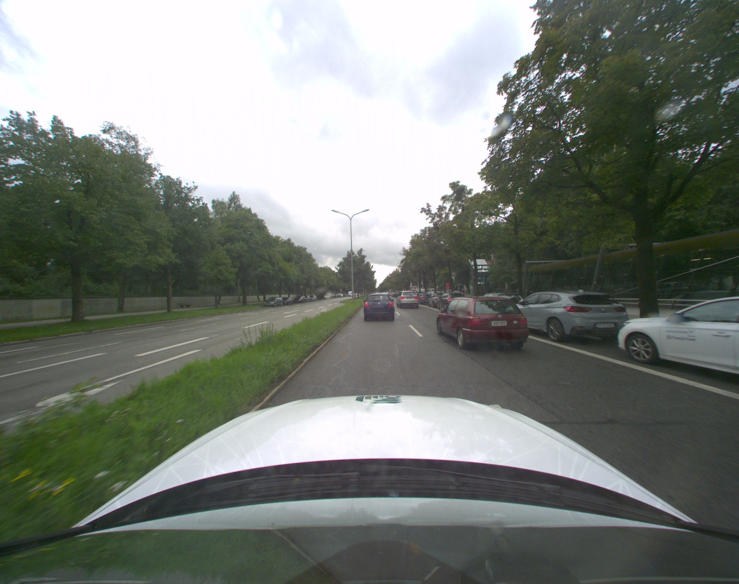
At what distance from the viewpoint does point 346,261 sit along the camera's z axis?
175 ft

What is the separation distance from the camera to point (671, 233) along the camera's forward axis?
21.7 metres

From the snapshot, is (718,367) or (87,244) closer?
(718,367)

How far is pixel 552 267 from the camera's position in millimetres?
26803

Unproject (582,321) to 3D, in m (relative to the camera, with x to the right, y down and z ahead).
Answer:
(5.75, 0.86, 7.64)

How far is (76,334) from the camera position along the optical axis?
1429cm

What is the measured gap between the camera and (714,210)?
2456 cm

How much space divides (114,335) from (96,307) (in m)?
24.2

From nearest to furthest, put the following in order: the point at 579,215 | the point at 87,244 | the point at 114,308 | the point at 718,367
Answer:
1. the point at 718,367
2. the point at 579,215
3. the point at 87,244
4. the point at 114,308

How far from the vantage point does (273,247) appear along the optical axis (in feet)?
146

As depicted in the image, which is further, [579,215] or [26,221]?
[26,221]

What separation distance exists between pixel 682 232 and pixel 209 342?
32323 mm

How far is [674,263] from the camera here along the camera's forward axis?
2335 cm

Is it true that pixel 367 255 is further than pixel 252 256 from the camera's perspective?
Yes

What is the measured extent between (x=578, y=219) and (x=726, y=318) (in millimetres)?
8433

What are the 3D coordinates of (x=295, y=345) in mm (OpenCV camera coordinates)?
(-1794, 1233, 6235)

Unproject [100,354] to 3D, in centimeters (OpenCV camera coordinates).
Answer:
(-776, 180, 783)

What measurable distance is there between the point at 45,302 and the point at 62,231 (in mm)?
13979

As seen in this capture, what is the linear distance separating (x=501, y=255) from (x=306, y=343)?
48.0 ft

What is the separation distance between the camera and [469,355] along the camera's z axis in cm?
651

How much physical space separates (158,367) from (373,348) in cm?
490

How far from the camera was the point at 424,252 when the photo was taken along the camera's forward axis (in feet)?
127

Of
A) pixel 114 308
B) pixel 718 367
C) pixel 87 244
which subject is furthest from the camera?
pixel 114 308
